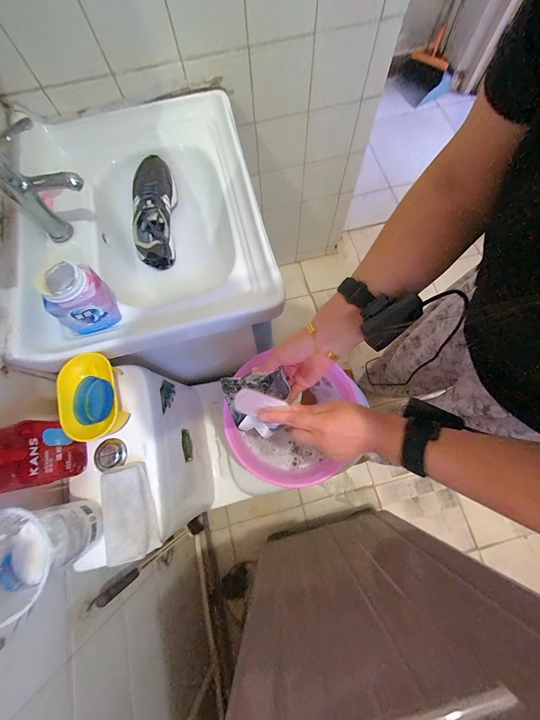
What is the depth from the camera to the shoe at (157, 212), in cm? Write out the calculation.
Edges: (154, 155), (154, 269)
Real size across the view ≈ 28.6 cm
Size in the image = 269 − 155 = 114 px
Focal length ≈ 280 px
Distance = focal length × real size / size in the image = 280 × 28.6 / 114 = 70.2 cm
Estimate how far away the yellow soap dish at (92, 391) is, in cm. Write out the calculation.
Edges: (76, 355), (101, 438)
Real size across the view ≈ 15.1 cm
Size in the image = √((101 − 76)² + (438 − 355)²) = 87 px
Distance = focal length × real size / size in the image = 280 × 15.1 / 87 = 48.6 cm
